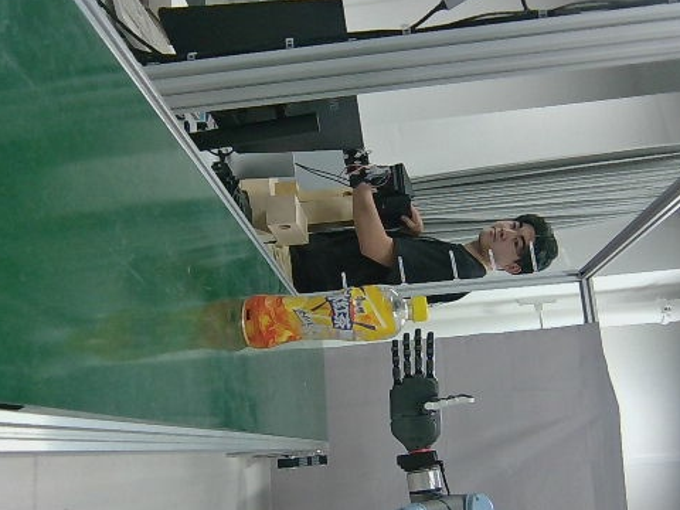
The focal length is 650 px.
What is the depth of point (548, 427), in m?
1.748
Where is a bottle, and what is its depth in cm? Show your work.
Location: (371, 312)
Endpoints: (333, 292), (336, 338)
Apparent span = √((336 - 333)² + (338 - 292)²) = 46 px
True span ≈ 5.8 cm
Distance from the camera = focal length · true span / apparent span = 650 · 5.8 / 46 = 82.0 cm
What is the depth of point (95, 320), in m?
0.385
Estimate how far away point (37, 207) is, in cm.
32.9
